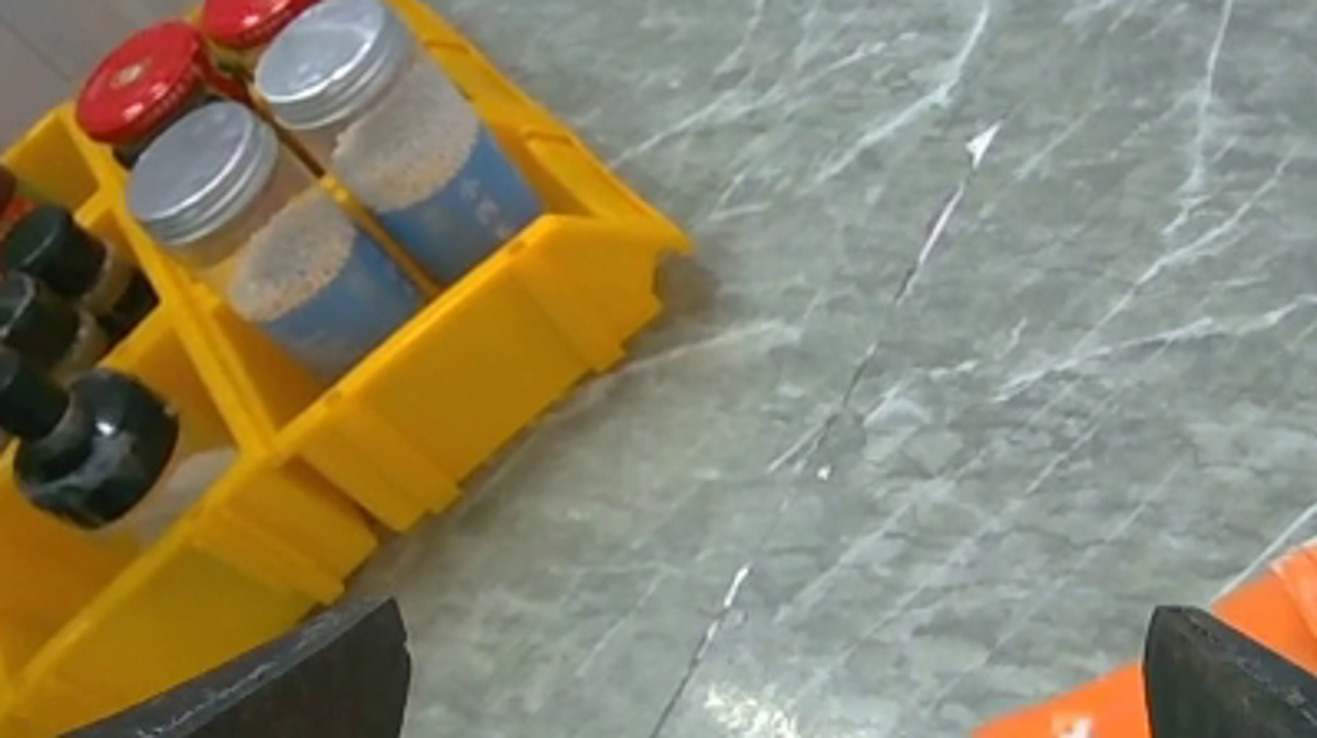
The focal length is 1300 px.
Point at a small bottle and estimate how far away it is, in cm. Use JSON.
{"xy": [349, 84], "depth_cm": 46.3}
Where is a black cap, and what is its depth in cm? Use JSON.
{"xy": [4, 388], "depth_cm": 44.5}
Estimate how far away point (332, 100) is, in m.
0.463
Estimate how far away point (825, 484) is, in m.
0.477
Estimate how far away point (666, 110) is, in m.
0.629
